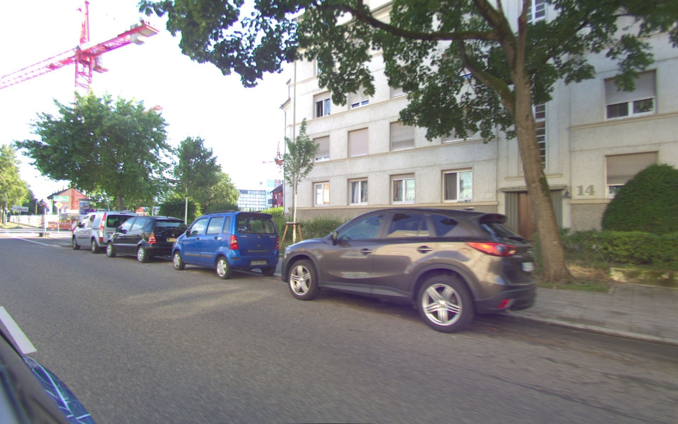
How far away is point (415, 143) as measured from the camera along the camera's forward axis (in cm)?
1946

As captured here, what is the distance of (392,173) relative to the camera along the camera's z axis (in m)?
20.3

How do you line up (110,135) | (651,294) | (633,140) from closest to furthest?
(651,294) → (633,140) → (110,135)

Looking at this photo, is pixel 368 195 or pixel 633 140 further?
pixel 368 195

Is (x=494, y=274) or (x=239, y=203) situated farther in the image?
(x=239, y=203)

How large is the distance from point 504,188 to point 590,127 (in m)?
3.97

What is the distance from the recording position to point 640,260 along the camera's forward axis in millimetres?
8018

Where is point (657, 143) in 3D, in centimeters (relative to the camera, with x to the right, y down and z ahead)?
(1190, -239, 1295)

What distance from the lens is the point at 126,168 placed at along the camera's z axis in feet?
83.5

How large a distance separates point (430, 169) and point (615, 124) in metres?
7.81

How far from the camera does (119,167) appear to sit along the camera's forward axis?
25656mm

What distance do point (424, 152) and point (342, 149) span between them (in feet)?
19.1

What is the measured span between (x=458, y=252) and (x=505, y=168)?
1376cm

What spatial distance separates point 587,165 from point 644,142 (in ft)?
6.27

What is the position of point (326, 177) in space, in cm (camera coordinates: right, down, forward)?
(-49, -216, 2373)

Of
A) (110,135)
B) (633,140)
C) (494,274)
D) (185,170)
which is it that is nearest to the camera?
(494,274)

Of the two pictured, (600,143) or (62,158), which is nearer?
(600,143)

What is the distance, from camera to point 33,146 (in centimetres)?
2320

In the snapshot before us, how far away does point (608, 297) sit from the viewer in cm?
736

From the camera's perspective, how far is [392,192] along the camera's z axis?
810 inches

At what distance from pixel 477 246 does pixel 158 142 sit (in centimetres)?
3039

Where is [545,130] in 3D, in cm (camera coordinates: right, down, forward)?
(967, -355, 1612)

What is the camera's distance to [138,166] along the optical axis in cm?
2616
